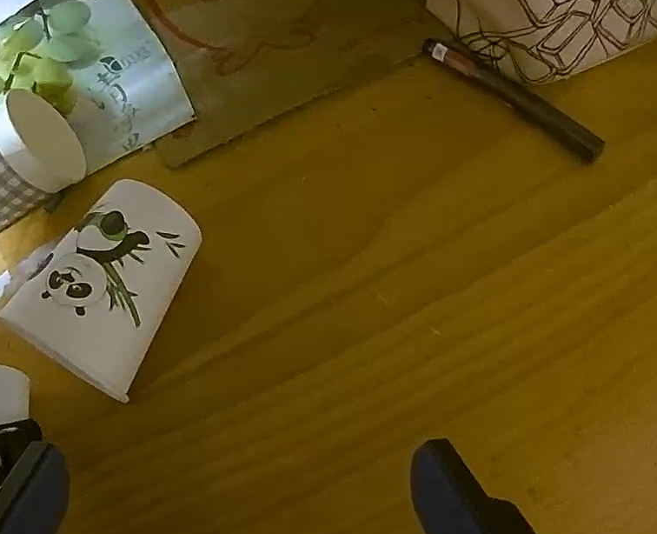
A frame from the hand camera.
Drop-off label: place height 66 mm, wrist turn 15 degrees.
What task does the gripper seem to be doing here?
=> It seems to be getting ready to pick up or move something on the tabletop, though nothing is clearly held yet.
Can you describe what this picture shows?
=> A gripper's dark fingers reach over a wooden surface holding a panda-decorated paper cup on its side, a dark pen, other white cups and some printed items along the top.
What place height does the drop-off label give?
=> The label gives a place height of 66 mm.
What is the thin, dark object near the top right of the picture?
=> A pen or marker
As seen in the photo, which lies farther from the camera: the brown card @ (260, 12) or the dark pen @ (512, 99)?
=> Of the brown card @ (260, 12) and the dark pen @ (512, 99), the camera is farther from the brown card.
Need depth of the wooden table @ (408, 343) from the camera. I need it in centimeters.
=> The depth of the wooden table @ (408, 343) is 22.5 centimetres.
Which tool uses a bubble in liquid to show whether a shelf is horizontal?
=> A spirit level
